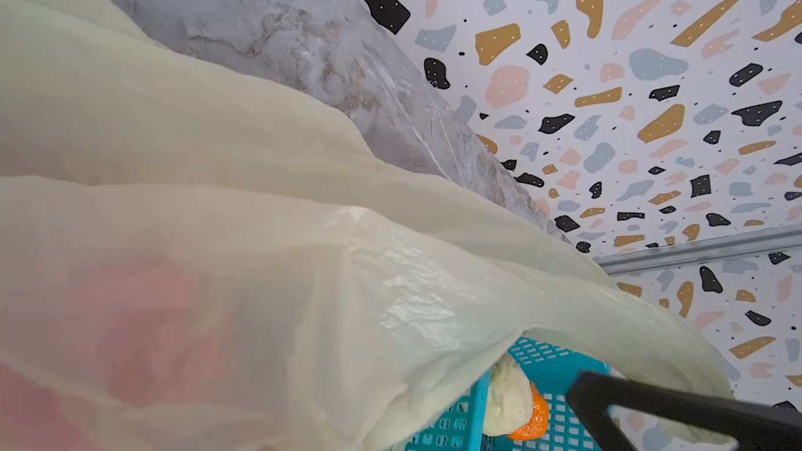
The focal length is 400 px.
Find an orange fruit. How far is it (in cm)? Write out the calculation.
Position in the image: (537, 422)
Endpoints: (524, 441), (543, 396)
Apparent span = sqrt((543 - 524)**2 + (441 - 396)**2) = 49 px
Physical span ~ 4.9 cm
Depth = focal length * physical span / apparent span = 400 * 4.9 / 49 = 40.0 cm
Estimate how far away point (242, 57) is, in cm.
29.1
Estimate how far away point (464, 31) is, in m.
0.440
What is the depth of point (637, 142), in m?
0.538
